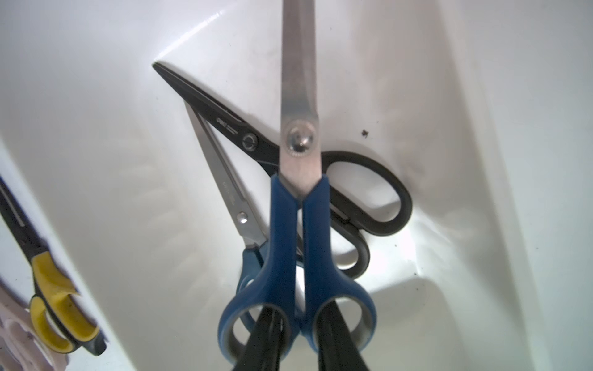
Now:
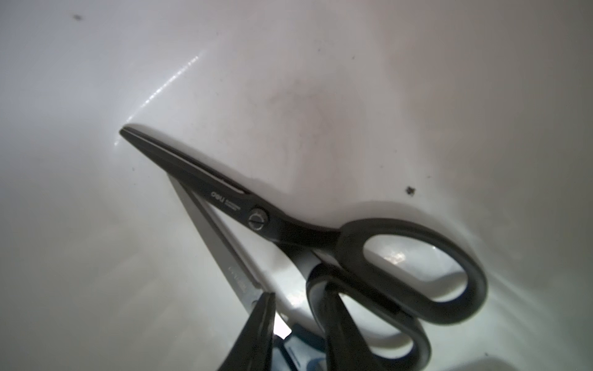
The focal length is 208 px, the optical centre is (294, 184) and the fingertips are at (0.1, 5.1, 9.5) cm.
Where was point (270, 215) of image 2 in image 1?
[259, 140]
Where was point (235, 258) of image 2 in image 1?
[228, 175]
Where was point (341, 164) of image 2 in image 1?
[316, 107]
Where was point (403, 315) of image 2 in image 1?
[351, 226]
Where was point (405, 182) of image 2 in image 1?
[361, 126]
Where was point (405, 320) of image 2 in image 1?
[352, 230]
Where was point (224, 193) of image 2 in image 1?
[226, 119]
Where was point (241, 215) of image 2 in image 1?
[237, 137]
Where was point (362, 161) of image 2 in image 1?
[332, 107]
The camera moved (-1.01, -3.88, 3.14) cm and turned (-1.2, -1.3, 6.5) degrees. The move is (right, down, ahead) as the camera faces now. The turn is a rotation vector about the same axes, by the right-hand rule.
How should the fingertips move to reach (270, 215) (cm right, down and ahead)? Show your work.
Match in image 1: (259, 140)
Lens distortion: small, but non-square pixels can throw off triangulation
Depth ≈ 9.9 cm
Right of the camera = (x − centre x) × depth ÷ focal length = (270 − 294) × 9.9 ÷ 208 = -1.1 cm
Down from the camera = (y − centre y) × depth ÷ focal length = (215 − 184) × 9.9 ÷ 208 = 1.5 cm
Offset = (right, down, depth) − fingertips = (-1.1, 1.5, 9.9) − (0.1, 5.1, 9.5) = (-1.2, -3.6, 0.4) cm
Is that point where the fingertips would close? no
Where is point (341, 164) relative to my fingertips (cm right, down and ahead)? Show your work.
Match in image 1: (316, 107)
Lens distortion: small, but non-square pixels can throw off triangulation
Depth ≈ 9.4 cm
Right of the camera = (x − centre x) × depth ÷ focal length = (341 − 294) × 9.4 ÷ 208 = 2.1 cm
Down from the camera = (y − centre y) × depth ÷ focal length = (164 − 184) × 9.4 ÷ 208 = -0.9 cm
Offset = (right, down, depth) − fingertips = (2.1, -0.9, 9.4) − (0.1, 5.1, 9.5) = (2.0, -6.0, -0.1) cm
Is that point where the fingertips would close? no
